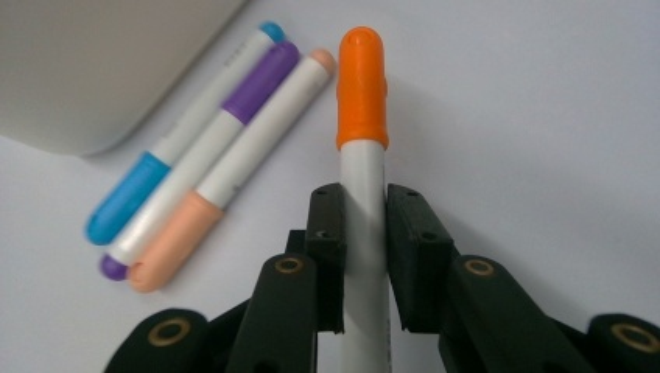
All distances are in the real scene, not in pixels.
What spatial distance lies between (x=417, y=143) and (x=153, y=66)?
13.0cm

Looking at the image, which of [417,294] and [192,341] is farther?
[417,294]

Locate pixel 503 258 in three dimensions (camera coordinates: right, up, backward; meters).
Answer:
(0.068, -0.028, -0.131)

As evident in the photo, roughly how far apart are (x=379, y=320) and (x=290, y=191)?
83 millimetres

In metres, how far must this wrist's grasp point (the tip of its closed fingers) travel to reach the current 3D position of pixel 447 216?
0.05

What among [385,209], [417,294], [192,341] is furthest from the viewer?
[385,209]

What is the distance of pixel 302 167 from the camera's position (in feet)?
0.52

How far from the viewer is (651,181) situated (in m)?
0.13

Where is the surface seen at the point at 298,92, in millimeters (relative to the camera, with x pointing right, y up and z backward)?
(-15, 43, -156)

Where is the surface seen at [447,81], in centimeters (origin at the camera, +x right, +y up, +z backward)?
(5.5, 4.9, -15.9)

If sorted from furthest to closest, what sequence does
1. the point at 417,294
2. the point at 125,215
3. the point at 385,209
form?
the point at 125,215
the point at 385,209
the point at 417,294

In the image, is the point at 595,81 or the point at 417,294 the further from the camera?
the point at 595,81

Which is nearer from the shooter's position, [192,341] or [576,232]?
[192,341]

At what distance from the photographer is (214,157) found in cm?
15.4

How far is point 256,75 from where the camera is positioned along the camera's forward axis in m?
0.16

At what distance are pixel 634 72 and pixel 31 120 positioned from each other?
25.4 centimetres

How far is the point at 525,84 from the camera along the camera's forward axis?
5.97 inches

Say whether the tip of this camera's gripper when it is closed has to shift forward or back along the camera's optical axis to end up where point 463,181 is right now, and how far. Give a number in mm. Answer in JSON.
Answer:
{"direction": "forward", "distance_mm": 31}

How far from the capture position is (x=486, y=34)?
0.16 m

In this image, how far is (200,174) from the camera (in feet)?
0.50

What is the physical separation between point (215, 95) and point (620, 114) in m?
0.18

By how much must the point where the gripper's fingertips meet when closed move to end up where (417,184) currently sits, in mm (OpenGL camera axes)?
(29, 8, -34)

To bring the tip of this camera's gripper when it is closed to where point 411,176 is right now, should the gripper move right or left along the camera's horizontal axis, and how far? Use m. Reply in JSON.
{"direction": "right", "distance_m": 0.027}

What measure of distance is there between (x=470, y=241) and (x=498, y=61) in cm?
8.7

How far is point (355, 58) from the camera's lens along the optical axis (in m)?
0.11

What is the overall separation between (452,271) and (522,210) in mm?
87

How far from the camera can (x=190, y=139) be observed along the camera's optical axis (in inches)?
6.26
